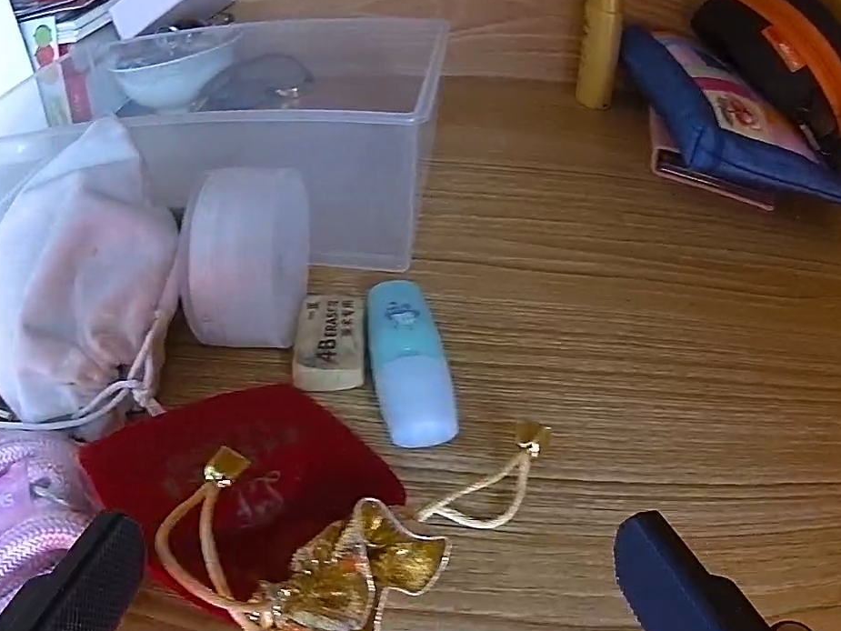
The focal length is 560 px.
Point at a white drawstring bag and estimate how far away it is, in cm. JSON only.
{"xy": [69, 294], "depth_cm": 15.5}
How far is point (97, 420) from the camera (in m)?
0.165
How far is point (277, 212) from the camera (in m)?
0.171
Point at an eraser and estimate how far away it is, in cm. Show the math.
Position in the image: (330, 339)
Edge pixels: (295, 343), (364, 343)
Apparent size = 364 - 295 = 69 px
Real size ≈ 2.4 cm
Distance from the camera = focal length × real size / apparent size = 560 × 2.4 / 69 = 19.5 cm
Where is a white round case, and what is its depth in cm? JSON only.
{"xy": [246, 266], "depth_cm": 16.5}
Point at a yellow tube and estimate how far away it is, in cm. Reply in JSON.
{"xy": [598, 39], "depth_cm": 32.2}
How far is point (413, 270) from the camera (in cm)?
23.7
